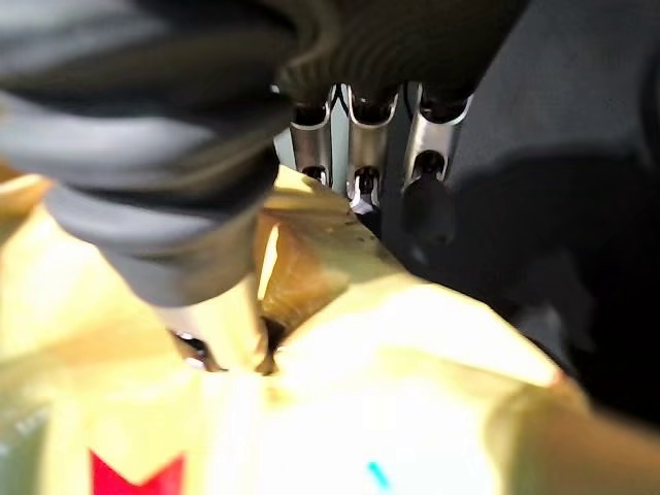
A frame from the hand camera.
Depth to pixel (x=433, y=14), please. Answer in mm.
Approximately 65 millimetres.
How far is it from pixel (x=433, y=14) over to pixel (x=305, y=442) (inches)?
4.2 inches
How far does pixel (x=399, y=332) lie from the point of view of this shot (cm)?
Around 9.7 centimetres.
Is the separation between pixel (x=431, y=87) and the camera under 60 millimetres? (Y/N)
N.
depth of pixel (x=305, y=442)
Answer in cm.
Pixel (x=305, y=442) sits about 9.2 centimetres away.
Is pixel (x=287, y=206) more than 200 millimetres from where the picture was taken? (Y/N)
N.
